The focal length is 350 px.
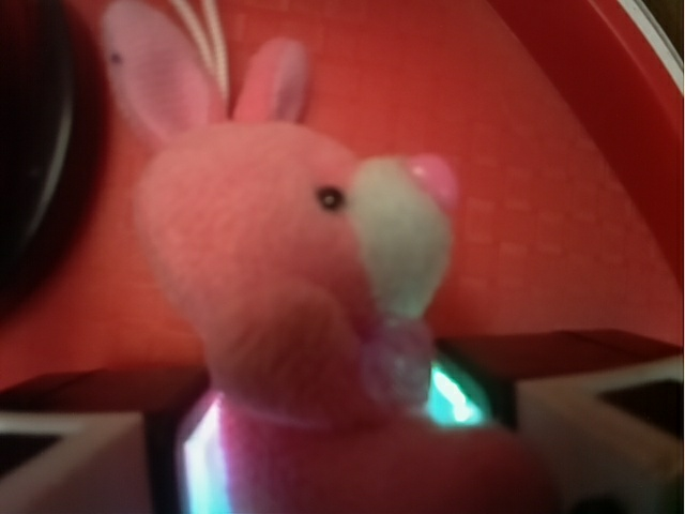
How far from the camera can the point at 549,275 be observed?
79 millimetres

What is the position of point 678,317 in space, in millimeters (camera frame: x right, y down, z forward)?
(91, 14, 81)

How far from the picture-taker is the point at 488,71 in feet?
0.261

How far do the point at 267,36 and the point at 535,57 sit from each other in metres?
0.064

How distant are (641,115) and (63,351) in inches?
5.35

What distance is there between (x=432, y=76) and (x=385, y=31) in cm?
1.5

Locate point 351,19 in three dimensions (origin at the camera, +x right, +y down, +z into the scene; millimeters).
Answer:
(6, -54, 77)

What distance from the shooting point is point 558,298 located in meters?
0.079

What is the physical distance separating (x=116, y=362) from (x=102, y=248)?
24mm

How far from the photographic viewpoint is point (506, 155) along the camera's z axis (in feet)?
0.259

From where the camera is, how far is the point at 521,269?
0.079m

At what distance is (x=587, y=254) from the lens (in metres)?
0.080

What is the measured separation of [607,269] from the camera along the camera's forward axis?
80 mm

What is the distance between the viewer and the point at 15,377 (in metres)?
0.070

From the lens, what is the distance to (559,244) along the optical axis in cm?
7.9

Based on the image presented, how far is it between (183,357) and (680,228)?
0.118 m

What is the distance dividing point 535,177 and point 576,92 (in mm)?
23

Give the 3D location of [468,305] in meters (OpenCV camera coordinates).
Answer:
(0.031, 0.010, 0.077)
